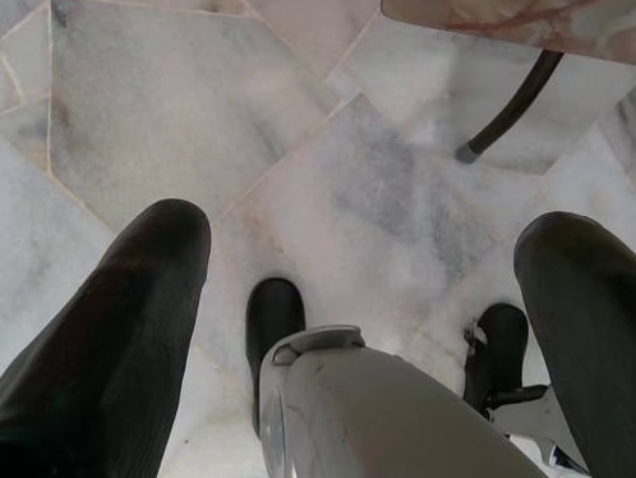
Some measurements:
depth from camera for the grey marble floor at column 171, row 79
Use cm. Approx. 62 cm
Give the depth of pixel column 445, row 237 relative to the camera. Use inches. Approx. 26 in
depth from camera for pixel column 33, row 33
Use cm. Approx. 60 cm
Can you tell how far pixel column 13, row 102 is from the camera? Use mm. Approx. 596 mm
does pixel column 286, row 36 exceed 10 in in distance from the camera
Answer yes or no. Yes
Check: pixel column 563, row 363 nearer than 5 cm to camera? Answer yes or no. No
